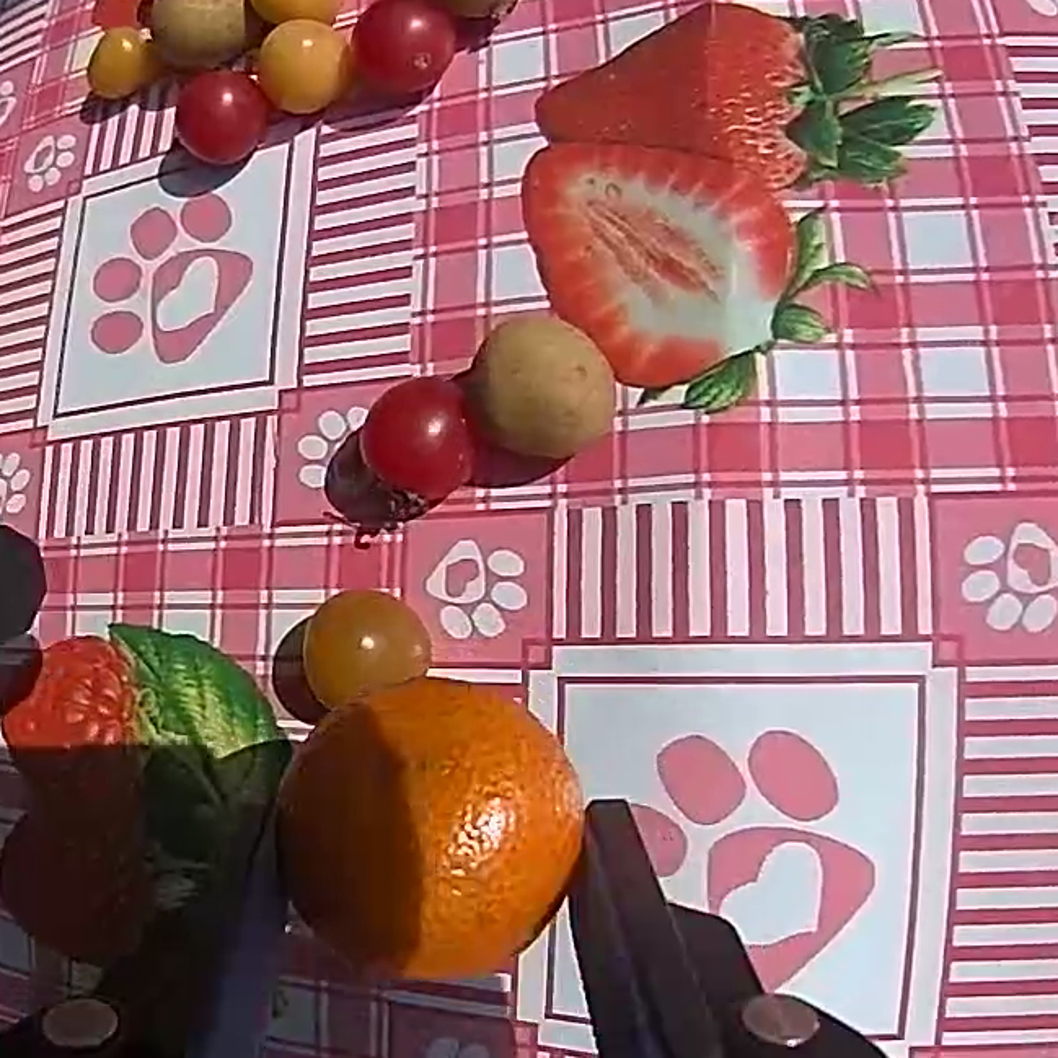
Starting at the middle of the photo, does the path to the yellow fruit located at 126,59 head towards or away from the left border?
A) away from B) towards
B)
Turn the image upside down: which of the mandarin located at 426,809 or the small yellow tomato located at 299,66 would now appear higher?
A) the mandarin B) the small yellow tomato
A)
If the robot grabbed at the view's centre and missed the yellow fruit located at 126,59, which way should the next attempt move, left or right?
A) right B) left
B)
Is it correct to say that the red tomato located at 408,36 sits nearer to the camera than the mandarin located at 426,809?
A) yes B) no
B)
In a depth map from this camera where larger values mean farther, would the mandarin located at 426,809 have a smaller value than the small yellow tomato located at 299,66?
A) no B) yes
B)
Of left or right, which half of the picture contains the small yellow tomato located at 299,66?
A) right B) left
B)
